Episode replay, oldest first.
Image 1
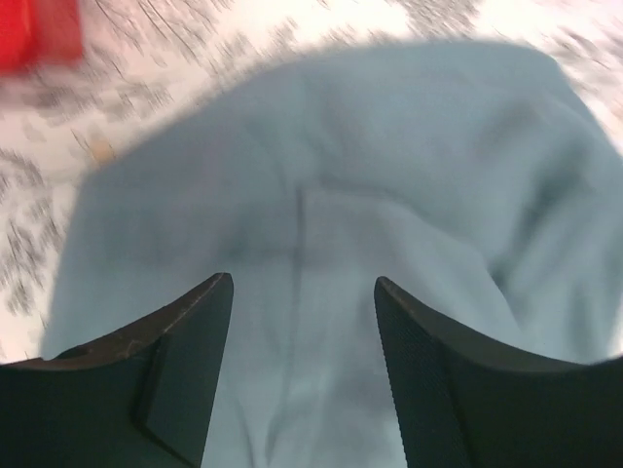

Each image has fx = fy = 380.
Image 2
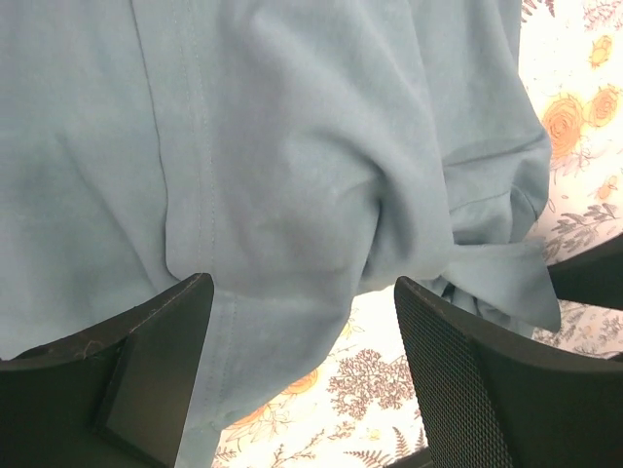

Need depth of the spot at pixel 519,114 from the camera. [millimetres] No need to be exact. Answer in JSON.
{"value_mm": 218}
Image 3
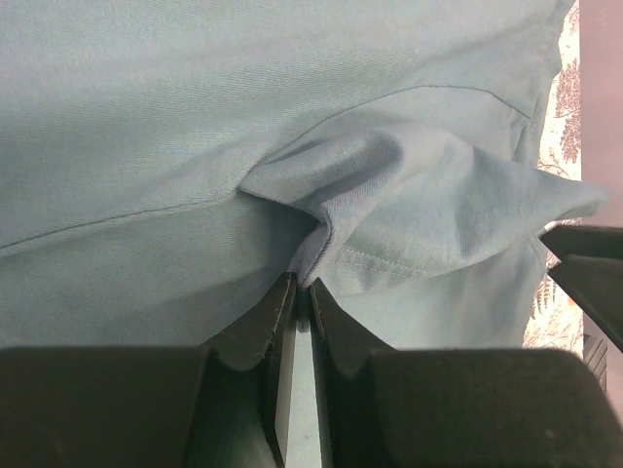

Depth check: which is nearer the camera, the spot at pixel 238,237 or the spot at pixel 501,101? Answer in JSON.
{"value": "spot at pixel 238,237"}
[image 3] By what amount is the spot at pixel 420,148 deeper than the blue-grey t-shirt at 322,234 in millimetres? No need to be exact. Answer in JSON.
{"value_mm": 28}
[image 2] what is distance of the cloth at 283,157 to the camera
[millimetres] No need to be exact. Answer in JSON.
{"value_mm": 172}
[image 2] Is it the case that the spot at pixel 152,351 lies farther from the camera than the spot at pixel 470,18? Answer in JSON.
{"value": false}
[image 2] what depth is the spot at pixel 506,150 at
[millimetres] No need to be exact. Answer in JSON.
{"value_mm": 223}
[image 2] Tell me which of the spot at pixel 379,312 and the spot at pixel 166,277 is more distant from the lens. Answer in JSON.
{"value": "spot at pixel 379,312"}
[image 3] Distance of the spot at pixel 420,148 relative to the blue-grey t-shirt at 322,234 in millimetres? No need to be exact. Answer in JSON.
{"value_mm": 66}
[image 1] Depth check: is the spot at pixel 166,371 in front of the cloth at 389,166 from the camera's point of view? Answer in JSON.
{"value": true}
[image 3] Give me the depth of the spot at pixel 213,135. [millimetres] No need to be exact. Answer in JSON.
{"value_mm": 129}
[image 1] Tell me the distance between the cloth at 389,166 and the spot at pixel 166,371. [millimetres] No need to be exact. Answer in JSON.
{"value_mm": 172}
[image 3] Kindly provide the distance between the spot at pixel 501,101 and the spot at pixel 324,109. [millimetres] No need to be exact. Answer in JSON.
{"value_mm": 147}
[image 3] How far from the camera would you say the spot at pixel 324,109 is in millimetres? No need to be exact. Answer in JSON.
{"value_mm": 156}
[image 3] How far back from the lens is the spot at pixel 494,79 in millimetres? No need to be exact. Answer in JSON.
{"value_mm": 228}
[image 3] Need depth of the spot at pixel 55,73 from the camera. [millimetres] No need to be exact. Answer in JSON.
{"value_mm": 100}
